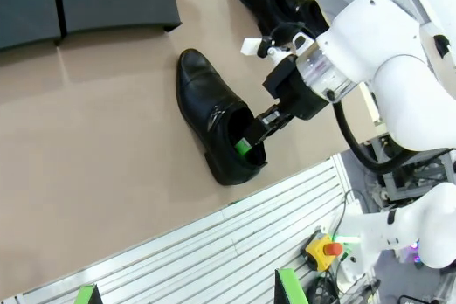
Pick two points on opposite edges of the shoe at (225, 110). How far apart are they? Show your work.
Physical size ≈ 10.0 cm
Opposite edges: (192, 128), (243, 101)
Size in pixels = √((243 − 192)² + (128 − 101)²) = 58 px
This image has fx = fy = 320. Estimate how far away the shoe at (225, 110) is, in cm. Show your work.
Depth = focal length × physical size ÷ size in pixels = 320 × 10.0 ÷ 58 = 55.2 cm
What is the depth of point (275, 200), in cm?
82.2
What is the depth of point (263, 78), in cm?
68.3
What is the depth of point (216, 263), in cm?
71.3
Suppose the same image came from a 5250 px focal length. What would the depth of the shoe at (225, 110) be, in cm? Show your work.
Depth = focal length × physical size ÷ size in pixels = 5250 × 10.0 ÷ 58 = 905.2 cm
